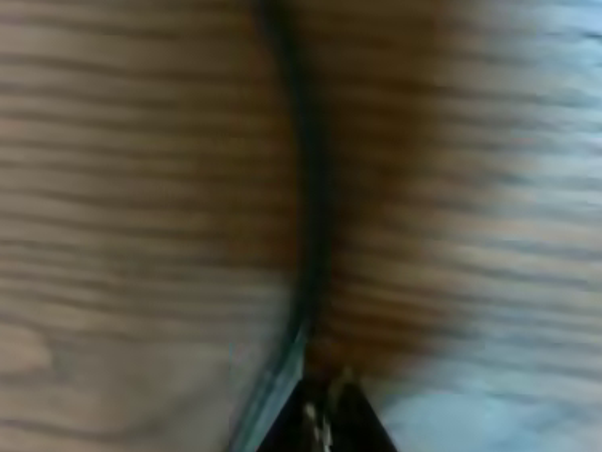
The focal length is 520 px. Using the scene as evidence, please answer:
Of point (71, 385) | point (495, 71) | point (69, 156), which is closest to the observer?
point (495, 71)

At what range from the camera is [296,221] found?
8.6 centimetres

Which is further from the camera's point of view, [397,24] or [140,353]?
[140,353]

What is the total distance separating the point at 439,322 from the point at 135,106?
61 mm

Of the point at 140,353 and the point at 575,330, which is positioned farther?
the point at 140,353

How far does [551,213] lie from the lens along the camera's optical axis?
7.6 centimetres

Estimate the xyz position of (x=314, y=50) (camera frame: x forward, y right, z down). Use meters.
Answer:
(0.075, 0.002, -0.025)

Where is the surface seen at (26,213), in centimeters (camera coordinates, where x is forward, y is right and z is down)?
(9.8, -5.0, -0.2)

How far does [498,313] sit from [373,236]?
24 mm

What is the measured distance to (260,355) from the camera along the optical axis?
0.323ft

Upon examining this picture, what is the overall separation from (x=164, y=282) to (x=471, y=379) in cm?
5.8

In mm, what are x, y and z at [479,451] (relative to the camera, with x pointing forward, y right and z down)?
(96, 34, 42)

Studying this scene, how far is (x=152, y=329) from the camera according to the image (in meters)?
0.10

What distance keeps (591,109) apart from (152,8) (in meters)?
0.07

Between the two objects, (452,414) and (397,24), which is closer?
(397,24)

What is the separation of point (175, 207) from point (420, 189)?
4.1cm

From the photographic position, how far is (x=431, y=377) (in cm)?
9.2

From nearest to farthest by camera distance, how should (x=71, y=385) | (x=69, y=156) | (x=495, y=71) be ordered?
1. (x=495, y=71)
2. (x=69, y=156)
3. (x=71, y=385)

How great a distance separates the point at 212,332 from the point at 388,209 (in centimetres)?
4.2

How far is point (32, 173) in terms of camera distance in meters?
0.09

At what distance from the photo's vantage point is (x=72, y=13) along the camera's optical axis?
3.20 inches

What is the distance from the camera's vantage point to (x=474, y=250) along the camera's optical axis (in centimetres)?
8.1

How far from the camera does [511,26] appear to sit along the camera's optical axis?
68mm
